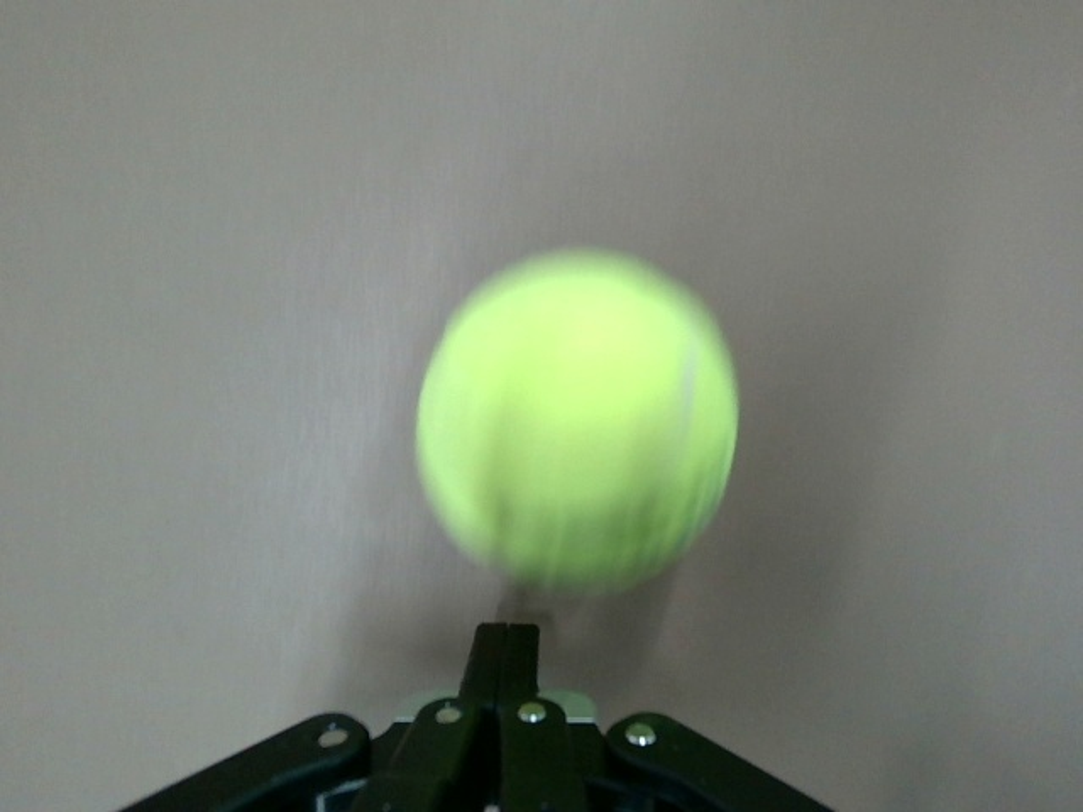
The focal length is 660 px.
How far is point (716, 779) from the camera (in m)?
0.098
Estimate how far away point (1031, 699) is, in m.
0.167
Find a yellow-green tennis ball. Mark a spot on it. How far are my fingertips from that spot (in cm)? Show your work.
Where the fingertips would meet: pixel (505, 661), depth ≈ 16.4 cm
Yellow-green tennis ball: pixel (577, 410), depth ≈ 15.4 cm
Forward = object depth - fingertip depth = 15.4 - 16.4 = -1.0 cm
Right of the fingertips ≈ 1.8 cm
Down from the fingertips ≈ -6.3 cm
Straight-line distance = √(forward² + right² + down²) = √((-1.0)² + 1.8² + (-6.3)²) = 6.6 cm
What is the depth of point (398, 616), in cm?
16.2
